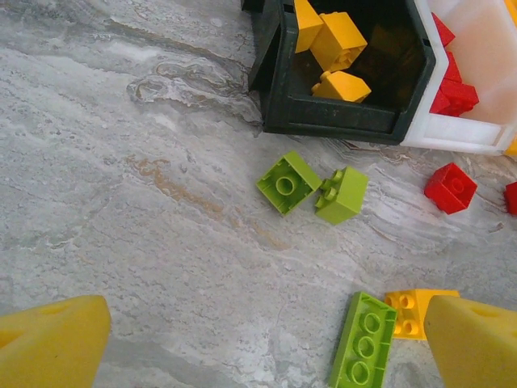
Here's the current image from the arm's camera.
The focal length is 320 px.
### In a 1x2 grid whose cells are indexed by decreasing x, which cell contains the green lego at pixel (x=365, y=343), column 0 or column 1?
column 0

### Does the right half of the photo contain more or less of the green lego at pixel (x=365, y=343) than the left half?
more

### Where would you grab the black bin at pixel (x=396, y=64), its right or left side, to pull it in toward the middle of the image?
left

